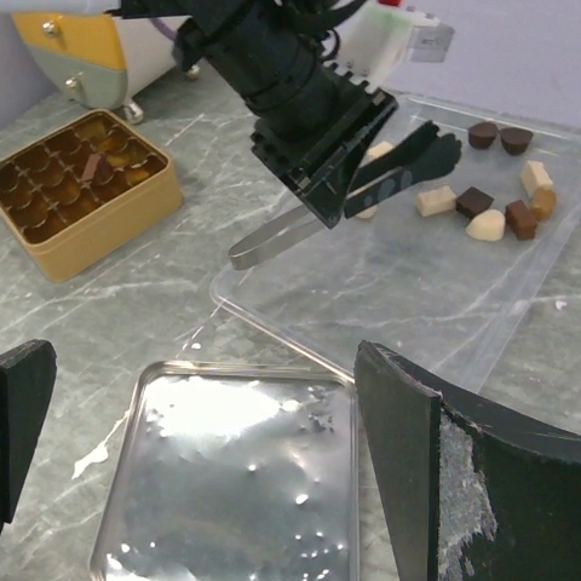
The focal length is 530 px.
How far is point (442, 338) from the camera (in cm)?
44.3
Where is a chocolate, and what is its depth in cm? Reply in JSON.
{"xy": [472, 200], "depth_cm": 51.4}
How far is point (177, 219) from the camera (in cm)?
59.7
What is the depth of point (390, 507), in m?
0.12
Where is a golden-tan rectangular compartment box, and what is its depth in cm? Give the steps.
Pixel: (73, 218)
Endpoints: (14, 233), (151, 144)
Size in the image = sqrt((151 - 14)^2 + (233 - 144)^2) = 163 px
Actual size: about 18.4 cm
Depth = focal length * actual size / size in the image = 530 * 18.4 / 163 = 59.8 cm
